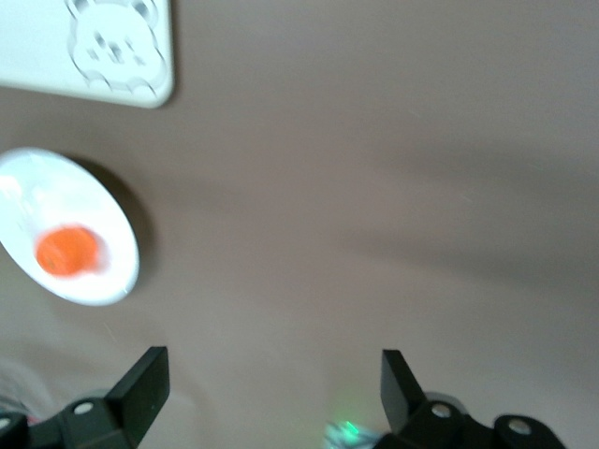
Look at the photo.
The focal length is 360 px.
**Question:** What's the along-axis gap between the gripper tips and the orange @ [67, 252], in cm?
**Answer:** 31.0

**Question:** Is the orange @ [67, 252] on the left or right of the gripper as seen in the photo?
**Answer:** left

